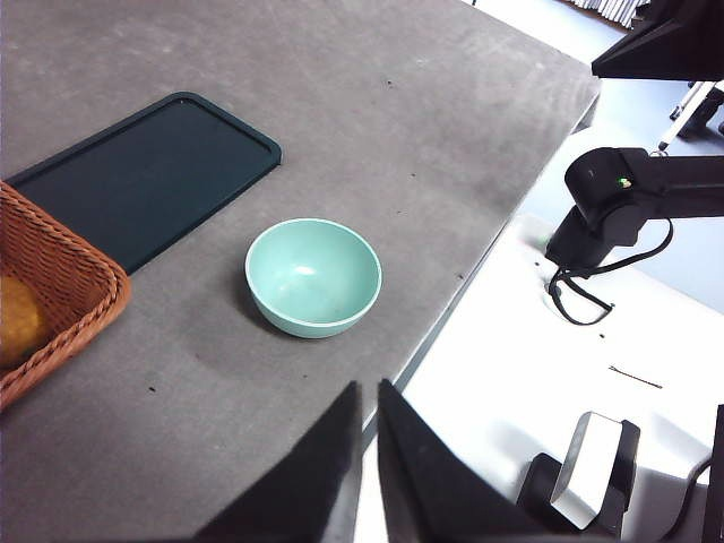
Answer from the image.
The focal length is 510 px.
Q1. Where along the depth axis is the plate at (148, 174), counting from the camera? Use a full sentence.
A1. From the lens, the plate at (148, 174) is about 545mm away.

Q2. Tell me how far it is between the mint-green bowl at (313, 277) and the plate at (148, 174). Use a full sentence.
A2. The 3D distance between the mint-green bowl at (313, 277) and the plate at (148, 174) comes to 212mm.

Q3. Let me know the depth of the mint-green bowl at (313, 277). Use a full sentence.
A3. From the lens, the mint-green bowl at (313, 277) is about 508mm away.

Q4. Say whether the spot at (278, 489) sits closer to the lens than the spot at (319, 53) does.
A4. Yes.

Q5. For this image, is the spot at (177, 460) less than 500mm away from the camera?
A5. Yes.

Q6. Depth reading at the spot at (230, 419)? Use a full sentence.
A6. The picture puts the spot at (230, 419) at a depth of 409mm.

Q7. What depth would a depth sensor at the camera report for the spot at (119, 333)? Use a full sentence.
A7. The distance from the camera to the spot at (119, 333) comes out to 433mm.

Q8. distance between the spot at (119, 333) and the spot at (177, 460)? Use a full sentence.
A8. From the spot at (119, 333) to the spot at (177, 460) it is 123mm.

